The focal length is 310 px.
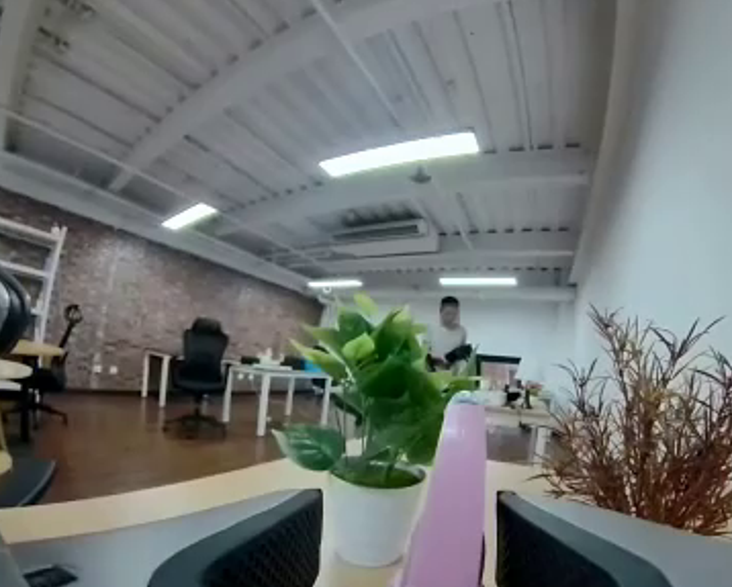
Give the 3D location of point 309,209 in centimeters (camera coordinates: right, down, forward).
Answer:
(-70.8, -104.9, 387.9)

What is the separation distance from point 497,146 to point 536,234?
188.0 cm

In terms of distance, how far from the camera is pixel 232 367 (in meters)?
3.69

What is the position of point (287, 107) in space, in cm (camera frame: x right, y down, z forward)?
(-74.0, -169.2, 266.2)

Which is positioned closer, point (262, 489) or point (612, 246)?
point (262, 489)

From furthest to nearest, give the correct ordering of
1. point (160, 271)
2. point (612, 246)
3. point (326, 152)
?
point (160, 271), point (326, 152), point (612, 246)

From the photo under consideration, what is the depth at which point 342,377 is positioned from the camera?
1.004 feet

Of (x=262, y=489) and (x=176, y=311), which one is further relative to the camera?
(x=176, y=311)

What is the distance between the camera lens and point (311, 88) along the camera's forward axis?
242.8 cm

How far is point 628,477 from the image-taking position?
0.537 feet

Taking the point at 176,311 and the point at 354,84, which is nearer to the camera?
the point at 354,84

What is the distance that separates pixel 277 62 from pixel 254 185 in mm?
2263

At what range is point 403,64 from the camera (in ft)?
6.74

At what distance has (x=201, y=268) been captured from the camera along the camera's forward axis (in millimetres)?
5738

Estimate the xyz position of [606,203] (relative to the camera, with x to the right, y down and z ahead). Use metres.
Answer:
(2.164, -0.906, 2.326)

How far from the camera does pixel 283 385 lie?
576.0cm

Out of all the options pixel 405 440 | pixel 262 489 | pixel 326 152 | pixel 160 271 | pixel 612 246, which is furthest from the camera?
pixel 160 271

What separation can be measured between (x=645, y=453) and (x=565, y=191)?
3.71 metres

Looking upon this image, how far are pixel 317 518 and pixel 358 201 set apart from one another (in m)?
3.63

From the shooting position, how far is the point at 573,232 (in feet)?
12.33

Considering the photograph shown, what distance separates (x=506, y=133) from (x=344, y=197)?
188.8 centimetres

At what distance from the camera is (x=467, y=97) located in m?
2.23

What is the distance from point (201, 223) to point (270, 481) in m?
5.73
